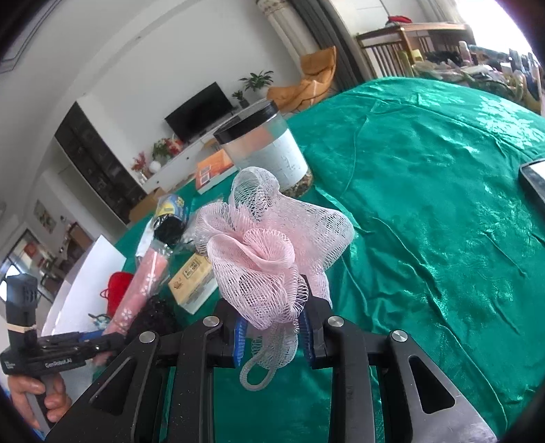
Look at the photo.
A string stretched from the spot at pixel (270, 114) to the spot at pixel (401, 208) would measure 16.6 centimeters.
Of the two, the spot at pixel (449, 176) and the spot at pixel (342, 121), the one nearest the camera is the spot at pixel (449, 176).
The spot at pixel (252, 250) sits 10.4 centimeters from the camera.
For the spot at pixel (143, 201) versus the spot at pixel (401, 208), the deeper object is the spot at pixel (143, 201).
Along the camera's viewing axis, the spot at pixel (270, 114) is 21.4 centimeters out.
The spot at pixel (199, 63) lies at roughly 216.2 centimeters from the camera.
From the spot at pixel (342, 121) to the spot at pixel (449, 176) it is 26.9 centimeters.
